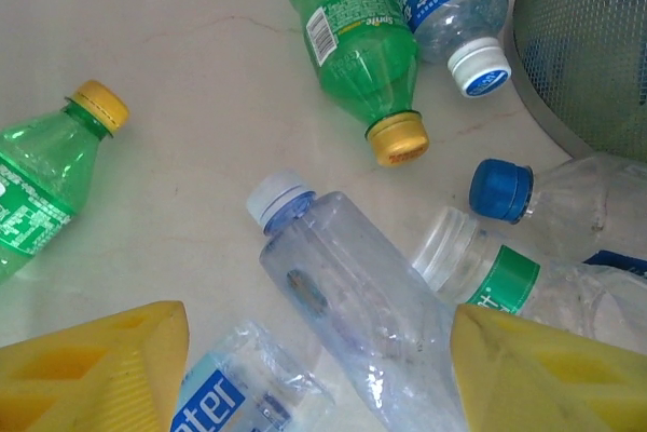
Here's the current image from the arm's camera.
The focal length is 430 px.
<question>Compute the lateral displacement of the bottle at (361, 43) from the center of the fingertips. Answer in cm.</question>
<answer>It's 2.2 cm to the right.</answer>
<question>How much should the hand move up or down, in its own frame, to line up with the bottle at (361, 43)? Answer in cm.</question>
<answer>It's 3.2 cm up in the gripper's frame.</answer>
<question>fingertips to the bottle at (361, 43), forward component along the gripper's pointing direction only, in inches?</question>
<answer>Around 6.4 in to go.</answer>
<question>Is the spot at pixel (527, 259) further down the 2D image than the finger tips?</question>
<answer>No.</answer>
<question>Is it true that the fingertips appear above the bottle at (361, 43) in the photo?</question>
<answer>No.</answer>
